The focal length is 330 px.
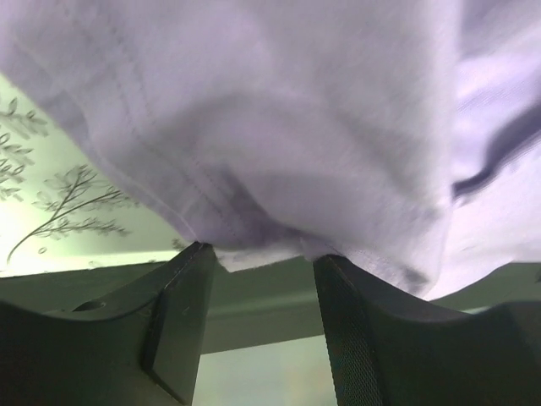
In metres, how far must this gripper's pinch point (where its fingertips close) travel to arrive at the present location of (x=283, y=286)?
0.054

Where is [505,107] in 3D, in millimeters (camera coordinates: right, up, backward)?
(89, 36, -121)

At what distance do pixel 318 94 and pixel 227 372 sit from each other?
0.268 meters

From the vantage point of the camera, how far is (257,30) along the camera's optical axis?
3.41 inches

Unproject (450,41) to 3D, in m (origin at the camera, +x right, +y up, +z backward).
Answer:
(0.053, 0.046, -0.093)

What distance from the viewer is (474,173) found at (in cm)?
13.9

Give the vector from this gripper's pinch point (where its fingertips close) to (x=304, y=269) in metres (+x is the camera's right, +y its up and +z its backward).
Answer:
(0.024, -0.017, -0.035)

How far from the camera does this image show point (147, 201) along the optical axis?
0.403 feet

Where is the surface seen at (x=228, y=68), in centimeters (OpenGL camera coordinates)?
(-1.0, 3.8, -9.2)

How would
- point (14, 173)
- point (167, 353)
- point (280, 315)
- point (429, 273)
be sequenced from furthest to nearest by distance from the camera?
point (280, 315)
point (429, 273)
point (14, 173)
point (167, 353)

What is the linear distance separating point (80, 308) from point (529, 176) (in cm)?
18.4

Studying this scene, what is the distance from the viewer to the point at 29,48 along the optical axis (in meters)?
0.080

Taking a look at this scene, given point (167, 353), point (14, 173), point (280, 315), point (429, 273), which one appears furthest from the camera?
point (280, 315)

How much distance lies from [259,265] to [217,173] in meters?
0.056

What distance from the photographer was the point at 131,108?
3.76 inches

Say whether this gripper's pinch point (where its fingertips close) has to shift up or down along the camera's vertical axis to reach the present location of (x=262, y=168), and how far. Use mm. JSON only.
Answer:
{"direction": "up", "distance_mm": 31}

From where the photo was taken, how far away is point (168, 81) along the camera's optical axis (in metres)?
0.092

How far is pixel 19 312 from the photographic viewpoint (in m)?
0.038

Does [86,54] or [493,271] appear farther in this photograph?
[493,271]

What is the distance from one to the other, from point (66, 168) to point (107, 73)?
38 mm

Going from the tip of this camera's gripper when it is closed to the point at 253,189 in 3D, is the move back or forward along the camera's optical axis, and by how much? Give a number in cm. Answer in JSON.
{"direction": "back", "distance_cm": 2.5}

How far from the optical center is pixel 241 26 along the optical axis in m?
0.085

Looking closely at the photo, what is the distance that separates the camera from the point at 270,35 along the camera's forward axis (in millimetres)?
88

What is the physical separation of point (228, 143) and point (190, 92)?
0.021m

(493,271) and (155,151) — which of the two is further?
(493,271)

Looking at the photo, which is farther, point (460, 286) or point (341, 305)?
point (460, 286)

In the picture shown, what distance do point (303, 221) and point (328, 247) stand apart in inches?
0.72
